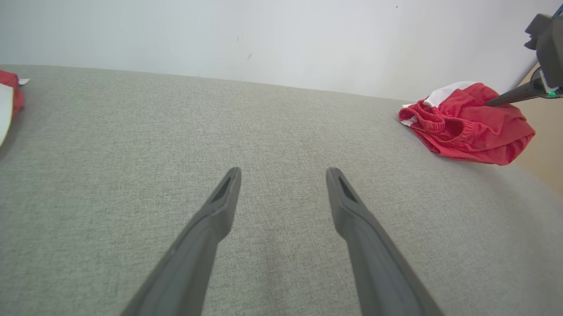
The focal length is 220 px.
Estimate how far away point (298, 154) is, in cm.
23.2
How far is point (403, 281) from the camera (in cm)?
5.3
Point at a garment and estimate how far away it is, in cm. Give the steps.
Position in the image: (466, 127)
Endpoints: (429, 95), (514, 159)
Span in the image = √((514 − 429)² + (159 − 95)²) = 106 px
Physical span ≈ 15.5 cm
Distance from the camera = focal length × physical span / span in the image = 220 × 15.5 / 106 = 32.2 cm
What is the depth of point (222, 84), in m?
0.348
